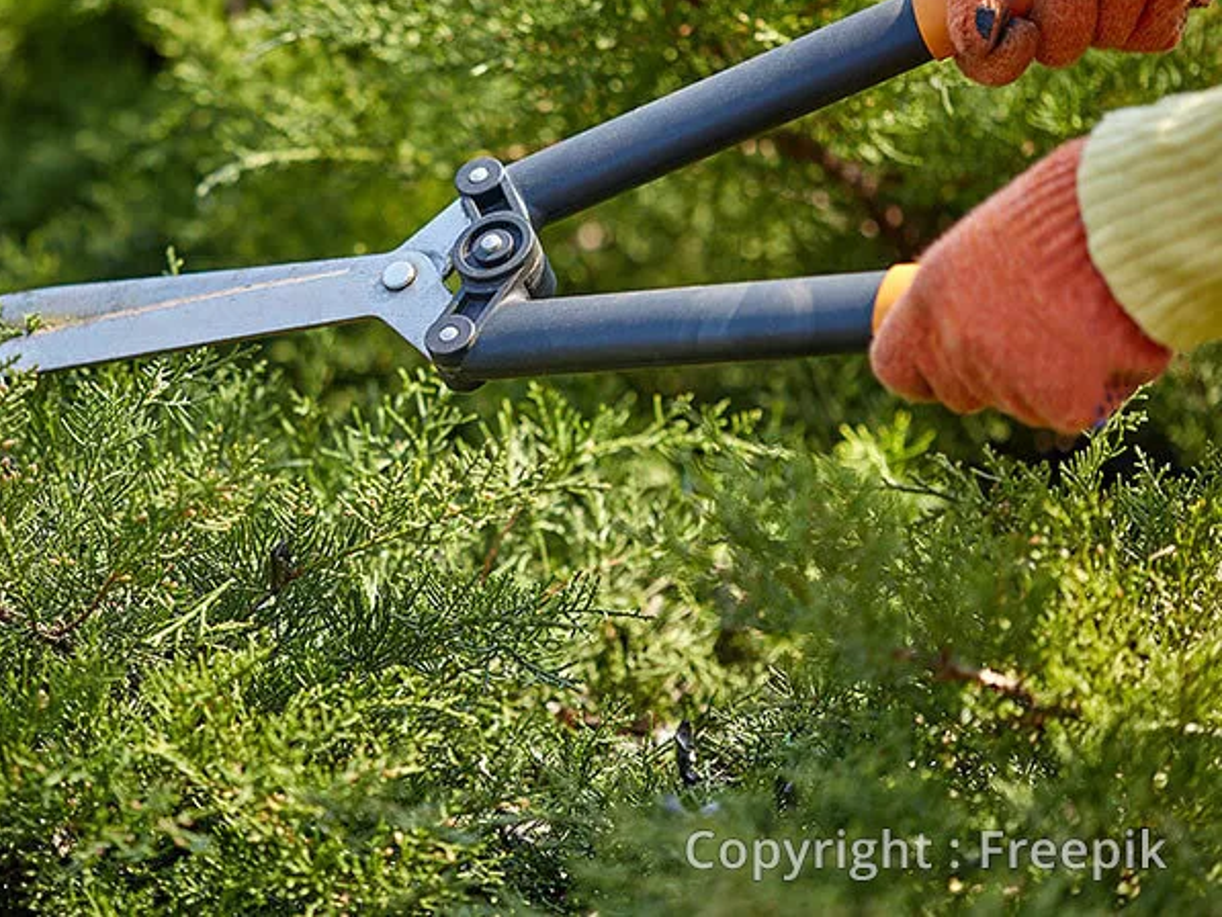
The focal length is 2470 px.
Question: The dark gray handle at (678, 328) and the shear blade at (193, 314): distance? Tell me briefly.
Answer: ~25.3 centimeters

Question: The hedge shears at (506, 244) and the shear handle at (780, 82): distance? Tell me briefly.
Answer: ~14.3 centimeters

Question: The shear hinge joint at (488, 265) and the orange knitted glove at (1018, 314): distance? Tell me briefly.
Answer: ~26.2 centimeters

